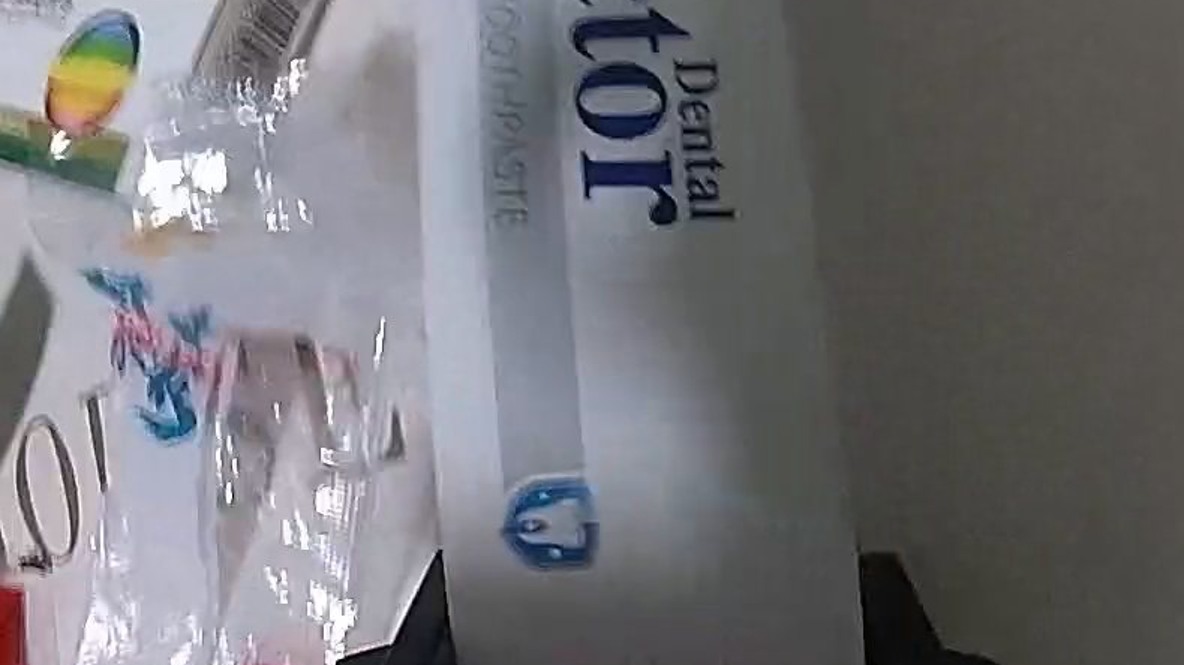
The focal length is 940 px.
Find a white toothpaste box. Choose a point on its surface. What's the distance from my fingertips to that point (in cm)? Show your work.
Where the fingertips would meet: pixel (684, 573), depth ≈ 12.9 cm
White toothpaste box: pixel (634, 412), depth ≈ 9.7 cm
Ahead = object depth − fingertip depth = 9.7 − 12.9 = -3.2 cm
Right of the fingertips ≈ -0.5 cm
Down from the fingertips ≈ -2.6 cm
Distance = √(ahead² + right² + down²) = √((-3.2)² + (-0.5)² + (-2.6)²) = 4.2 cm
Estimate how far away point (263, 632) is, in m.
0.14
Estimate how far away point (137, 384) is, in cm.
14.9
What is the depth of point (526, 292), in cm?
10.0
